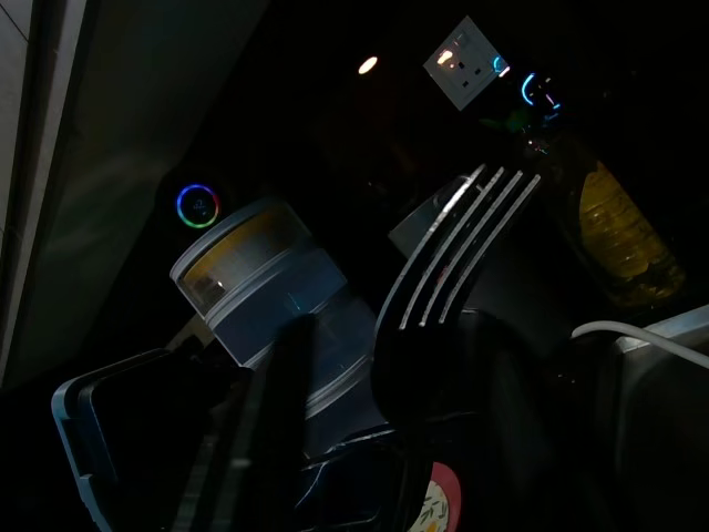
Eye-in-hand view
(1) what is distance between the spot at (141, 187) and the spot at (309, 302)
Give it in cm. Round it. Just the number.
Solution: 37
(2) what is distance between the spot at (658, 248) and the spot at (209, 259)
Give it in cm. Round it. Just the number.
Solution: 57
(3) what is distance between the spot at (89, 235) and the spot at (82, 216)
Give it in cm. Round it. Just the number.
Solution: 8
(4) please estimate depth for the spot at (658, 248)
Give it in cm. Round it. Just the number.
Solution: 46
